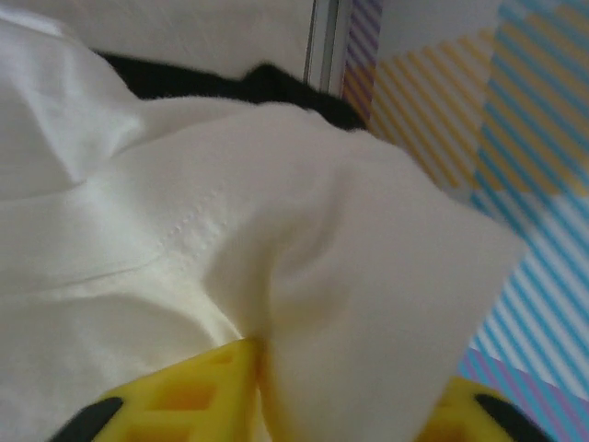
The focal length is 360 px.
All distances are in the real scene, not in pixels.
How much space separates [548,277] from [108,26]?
0.770 feet

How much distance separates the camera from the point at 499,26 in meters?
0.19

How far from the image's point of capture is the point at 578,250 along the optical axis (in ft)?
0.53

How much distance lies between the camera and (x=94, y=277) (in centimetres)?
13.2

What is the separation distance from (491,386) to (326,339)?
6.76 inches

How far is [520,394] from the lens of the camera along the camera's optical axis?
0.18 metres

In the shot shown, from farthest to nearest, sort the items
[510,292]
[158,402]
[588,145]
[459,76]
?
[459,76]
[510,292]
[588,145]
[158,402]

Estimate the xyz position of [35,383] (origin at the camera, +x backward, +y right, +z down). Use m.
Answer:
(-0.131, -0.093, 0.059)

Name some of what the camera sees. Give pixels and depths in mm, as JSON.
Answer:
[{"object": "metal frame post", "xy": [322, 41], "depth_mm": 223}, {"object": "plaid wall", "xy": [515, 138], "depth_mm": 186}, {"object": "black garment", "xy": [231, 83], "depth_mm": 180}]

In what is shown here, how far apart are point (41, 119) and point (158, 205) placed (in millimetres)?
63

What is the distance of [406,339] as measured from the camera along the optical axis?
62 millimetres

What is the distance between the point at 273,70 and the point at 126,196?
0.370 ft

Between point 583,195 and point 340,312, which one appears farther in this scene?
point 583,195

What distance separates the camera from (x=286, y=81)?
0.19 meters

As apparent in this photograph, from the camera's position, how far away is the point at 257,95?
0.591 ft

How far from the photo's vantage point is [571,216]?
0.16 metres

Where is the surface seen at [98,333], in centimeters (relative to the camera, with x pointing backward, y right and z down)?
(-13.6, -7.2, 4.2)

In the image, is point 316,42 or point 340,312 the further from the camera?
point 316,42
